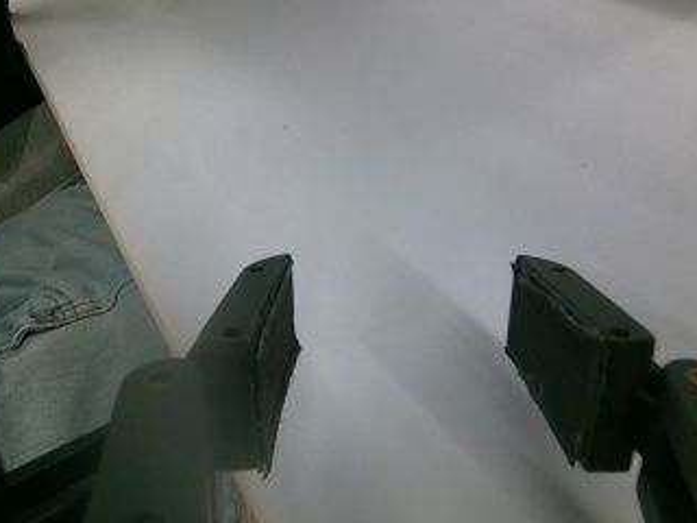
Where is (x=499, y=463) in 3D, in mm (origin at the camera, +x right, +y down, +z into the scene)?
(36, 48, 111)

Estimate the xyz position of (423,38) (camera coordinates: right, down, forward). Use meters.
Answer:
(0.031, -0.091, 0.192)

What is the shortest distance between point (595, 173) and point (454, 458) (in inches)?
3.69

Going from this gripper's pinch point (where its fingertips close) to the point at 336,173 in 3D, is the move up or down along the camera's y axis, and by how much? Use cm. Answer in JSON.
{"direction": "up", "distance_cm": 3.8}

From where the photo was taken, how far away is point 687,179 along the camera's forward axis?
0.133 meters

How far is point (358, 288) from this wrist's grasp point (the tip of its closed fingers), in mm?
33

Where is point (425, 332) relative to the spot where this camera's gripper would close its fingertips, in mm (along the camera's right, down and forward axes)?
(10, 13, 20)

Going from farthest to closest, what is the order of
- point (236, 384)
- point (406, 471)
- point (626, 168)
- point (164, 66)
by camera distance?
point (164, 66), point (626, 168), point (406, 471), point (236, 384)

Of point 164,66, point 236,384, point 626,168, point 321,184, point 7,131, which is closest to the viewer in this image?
point 236,384

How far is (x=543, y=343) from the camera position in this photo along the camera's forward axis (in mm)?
83

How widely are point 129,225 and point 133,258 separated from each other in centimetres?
1.7

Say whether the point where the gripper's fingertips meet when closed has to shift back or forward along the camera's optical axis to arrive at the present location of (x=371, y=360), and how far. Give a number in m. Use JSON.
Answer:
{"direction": "forward", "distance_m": 0.020}

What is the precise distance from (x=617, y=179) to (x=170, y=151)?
167 millimetres

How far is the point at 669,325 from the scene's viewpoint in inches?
4.55

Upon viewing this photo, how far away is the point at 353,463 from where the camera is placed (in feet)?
0.394

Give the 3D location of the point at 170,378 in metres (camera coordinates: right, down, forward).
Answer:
(-0.024, 0.016, 0.065)

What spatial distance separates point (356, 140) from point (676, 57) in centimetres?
11.1

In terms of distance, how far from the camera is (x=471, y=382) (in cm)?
12.2

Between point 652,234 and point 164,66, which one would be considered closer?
point 652,234

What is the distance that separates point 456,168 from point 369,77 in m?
0.061

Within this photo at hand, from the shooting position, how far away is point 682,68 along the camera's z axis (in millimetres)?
151

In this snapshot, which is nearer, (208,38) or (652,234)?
(652,234)

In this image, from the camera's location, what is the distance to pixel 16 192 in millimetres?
1321

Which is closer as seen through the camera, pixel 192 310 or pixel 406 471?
pixel 406 471

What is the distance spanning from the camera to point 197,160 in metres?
0.192

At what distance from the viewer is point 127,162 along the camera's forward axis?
0.667 feet

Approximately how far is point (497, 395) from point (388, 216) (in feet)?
0.212
